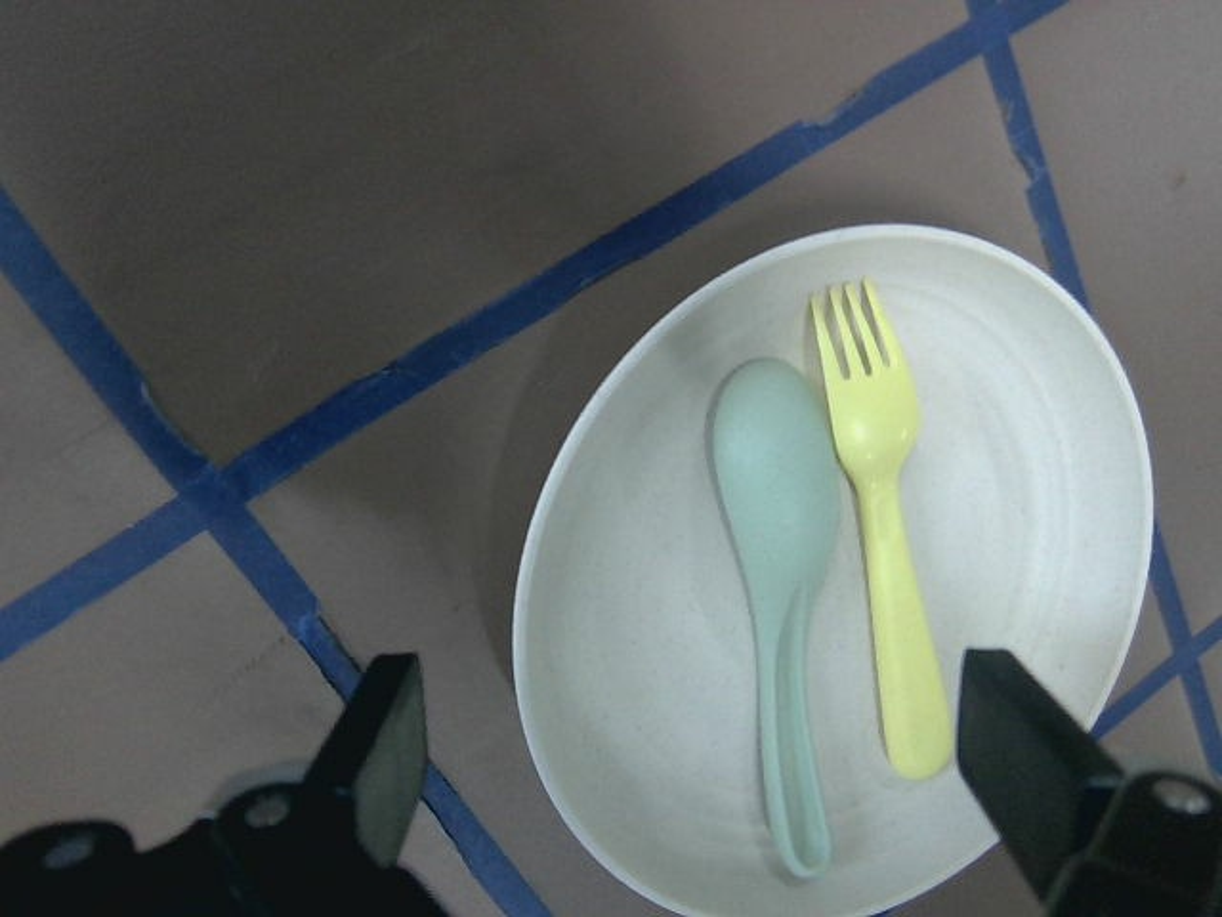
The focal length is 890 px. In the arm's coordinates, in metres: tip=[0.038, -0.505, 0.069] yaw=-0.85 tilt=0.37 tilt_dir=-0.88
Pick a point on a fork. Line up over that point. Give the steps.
Fork: pixel (867, 377)
Where the gripper would land: (567, 544)
Offset right in the image ≈ 0.082 m
Offset up in the image ≈ 0.040 m
Image right, in the arm's axes = (cos(yaw), sin(yaw)) = (cos(-0.85), sin(-0.85)) = (0.660, -0.751)
Image up, in the arm's axes = (-sin(yaw), cos(yaw)) = (0.751, 0.660)
Move = offset right × image right + offset up × image up = 0.082 × (0.660, -0.751) + 0.040 × (0.751, 0.660) = (0.084, -0.035) m
Goal = tip + move = (0.038, -0.505) + (0.084, -0.035) = (0.122, -0.540) m
Length of the move = √(0.084² + (-0.035)²) = 0.091 m
Lined up before the move (within 0.02 m)? 0.091 ≥ 0.02, so no
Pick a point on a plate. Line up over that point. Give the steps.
Plate: pixel (1028, 505)
Where the gripper would land: (567, 544)
Offset right in the image ≈ 0.152 m
Offset up in the image ≈ -0.006 m (measured parallel to the ground, though from here the point appears above the landing spot)
Image right, in the arm's axes = (cos(yaw), sin(yaw)) = (cos(-0.85), sin(-0.85)) = (0.660, -0.751)
Image up, in the arm's axes = (-sin(yaw), cos(yaw)) = (0.751, 0.660)
Move = offset right × image right + offset up × image up = 0.152 × (0.660, -0.751) + (-0.006) × (0.751, 0.660) = (0.096, -0.118) m
Goal = tip + move = (0.038, -0.505) + (0.096, -0.118) = (0.134, -0.623) m
Length of the move = √(0.096² + (-0.118)²) = 0.152 m
Lined up before the move (within 0.02 m)? 0.152 ≥ 0.02, so no
